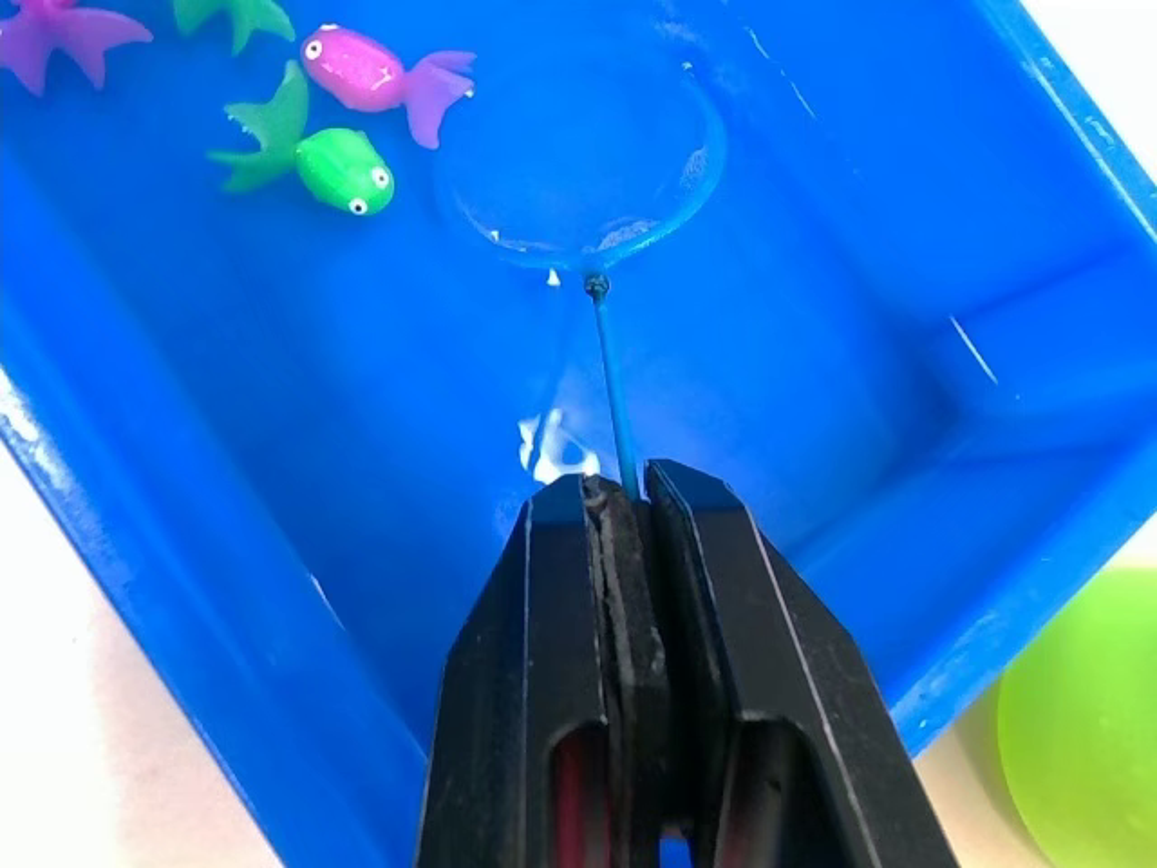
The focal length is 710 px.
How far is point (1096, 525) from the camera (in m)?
0.124
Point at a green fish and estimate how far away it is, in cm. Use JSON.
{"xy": [317, 161], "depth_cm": 15.4}
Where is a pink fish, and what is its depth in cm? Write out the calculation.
Position in the image: (371, 75)
Opposite edges: (307, 71), (454, 102)
Apparent size = √((454 − 307)² + (102 − 71)²) = 150 px
Actual size ≈ 3.4 cm
Depth = focal length × actual size / apparent size = 710 × 3.4 / 150 = 16.1 cm
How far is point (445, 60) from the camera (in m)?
0.172
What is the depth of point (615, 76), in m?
0.181
